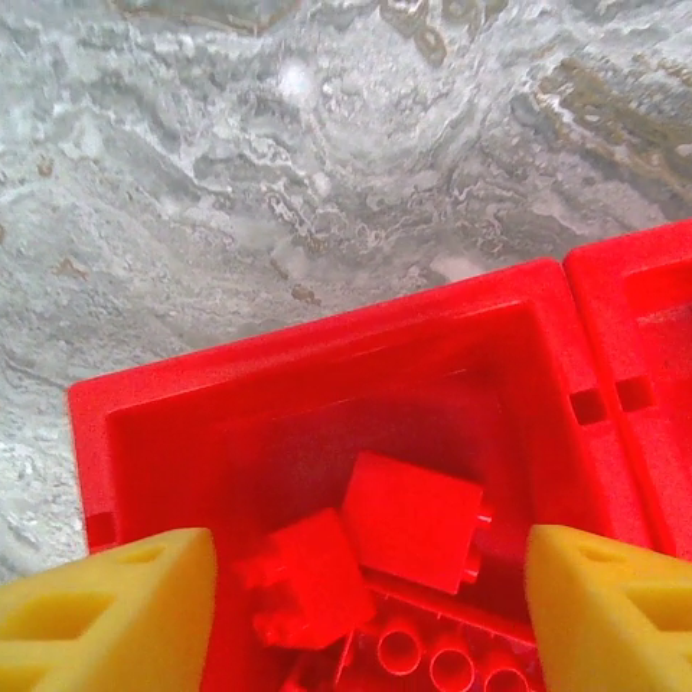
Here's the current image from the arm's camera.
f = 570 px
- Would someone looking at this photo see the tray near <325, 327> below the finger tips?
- No.
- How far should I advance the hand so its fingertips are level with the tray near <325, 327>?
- 5.1 cm or so.
